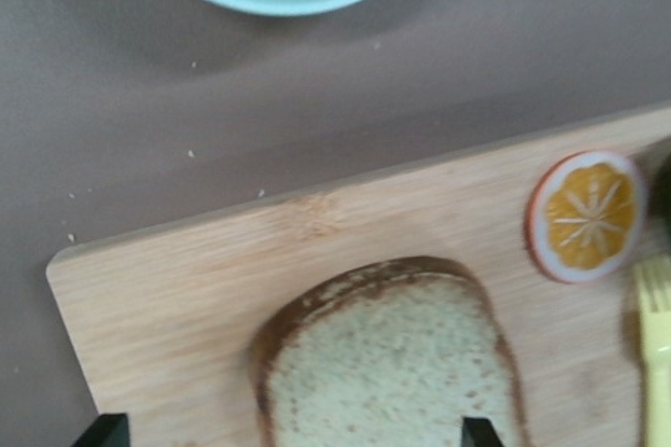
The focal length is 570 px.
Q: Cropping in from just one edge, from which edge, top or bottom, would the yellow fork at (659, 384) survive longer than the orange slice at (584, 214)?
A: top
B: bottom
A: A
Q: If the orange slice at (584, 214) were pushed sideways toward the image's middle, would it go left or right?
A: right
B: left
A: B
Q: If your eyes travel down the frame, which of the orange slice at (584, 214) or the yellow fork at (659, 384) is the final one they meet?
A: the orange slice
B: the yellow fork
A: B
Q: Which side border of the image, left or right, has more space between it and the wooden cutting board at (232, 264)?
A: left
B: right
A: B
